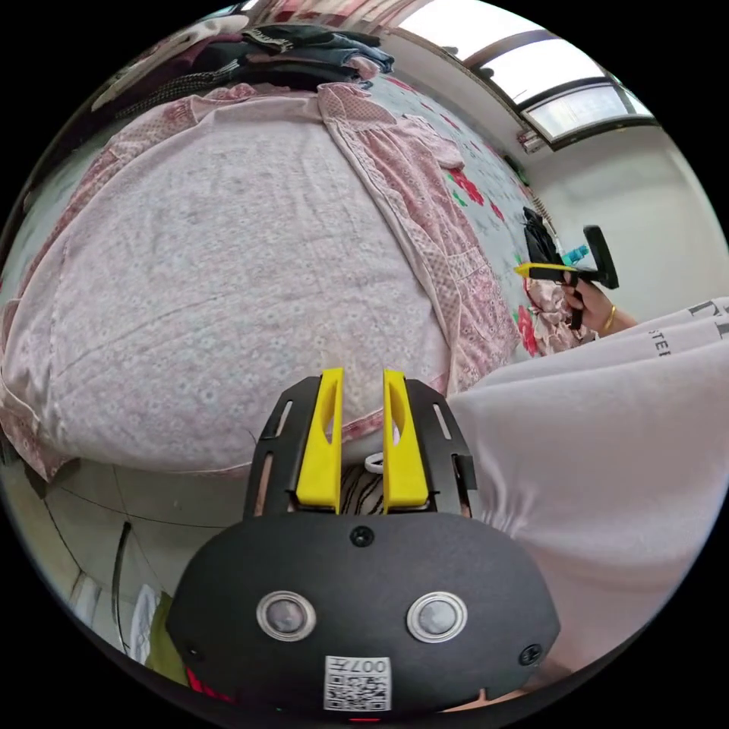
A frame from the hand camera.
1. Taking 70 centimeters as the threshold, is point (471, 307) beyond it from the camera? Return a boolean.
false
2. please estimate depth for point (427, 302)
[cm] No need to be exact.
26 centimeters
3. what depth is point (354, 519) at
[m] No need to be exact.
0.05 meters
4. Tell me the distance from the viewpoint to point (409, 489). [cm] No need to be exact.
6 centimeters
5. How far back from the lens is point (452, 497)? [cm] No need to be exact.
6 centimeters
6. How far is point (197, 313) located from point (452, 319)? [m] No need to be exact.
0.30 meters
